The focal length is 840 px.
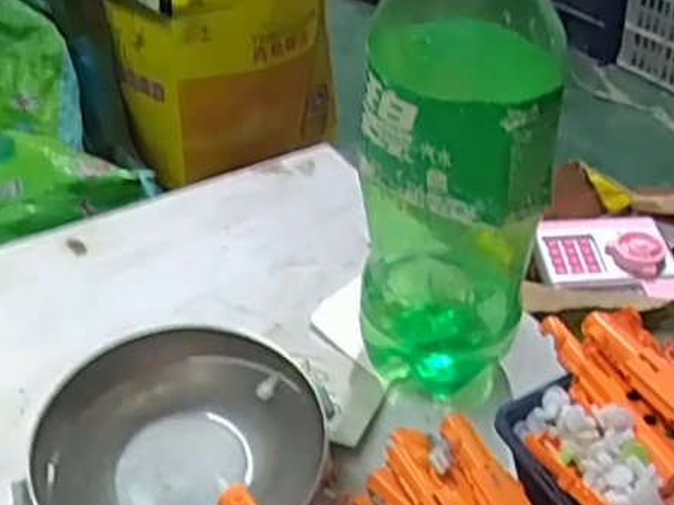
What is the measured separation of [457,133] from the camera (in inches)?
16.36

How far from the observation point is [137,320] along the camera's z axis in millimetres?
606

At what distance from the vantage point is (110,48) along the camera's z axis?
1166mm

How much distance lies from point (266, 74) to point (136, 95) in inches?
7.15

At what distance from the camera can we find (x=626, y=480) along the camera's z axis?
0.41 metres

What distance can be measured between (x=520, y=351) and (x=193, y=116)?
2.321 ft

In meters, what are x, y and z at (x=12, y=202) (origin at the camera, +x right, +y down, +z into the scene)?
(-0.264, -0.041, 0.714)

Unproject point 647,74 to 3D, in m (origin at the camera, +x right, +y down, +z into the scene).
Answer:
(0.775, -0.444, 2.039)

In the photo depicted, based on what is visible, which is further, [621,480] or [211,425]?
[211,425]

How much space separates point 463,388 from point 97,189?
37.7cm

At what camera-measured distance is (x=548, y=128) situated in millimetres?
421

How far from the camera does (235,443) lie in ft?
1.56

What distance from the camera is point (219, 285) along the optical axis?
629mm

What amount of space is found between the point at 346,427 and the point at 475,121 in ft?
0.68

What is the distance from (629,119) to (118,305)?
60.01 inches

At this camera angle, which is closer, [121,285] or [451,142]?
[451,142]

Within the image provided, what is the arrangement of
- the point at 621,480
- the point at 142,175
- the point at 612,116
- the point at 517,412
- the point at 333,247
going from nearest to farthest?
the point at 621,480 < the point at 517,412 < the point at 333,247 < the point at 142,175 < the point at 612,116

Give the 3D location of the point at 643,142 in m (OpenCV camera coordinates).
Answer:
(0.691, -0.249, 1.852)

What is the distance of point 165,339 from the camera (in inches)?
19.04

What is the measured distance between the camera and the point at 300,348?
1.878 feet

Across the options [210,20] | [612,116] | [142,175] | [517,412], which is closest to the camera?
[517,412]

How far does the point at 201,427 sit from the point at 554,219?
0.49 meters

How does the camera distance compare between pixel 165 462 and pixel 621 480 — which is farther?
pixel 165 462
